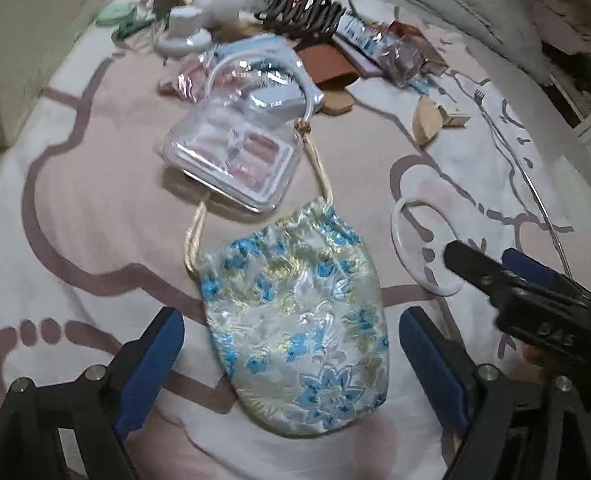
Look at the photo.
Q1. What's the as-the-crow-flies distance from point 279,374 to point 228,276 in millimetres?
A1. 51 mm

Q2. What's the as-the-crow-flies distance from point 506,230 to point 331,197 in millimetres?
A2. 219 mm

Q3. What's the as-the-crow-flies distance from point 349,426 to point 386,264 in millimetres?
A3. 102 mm

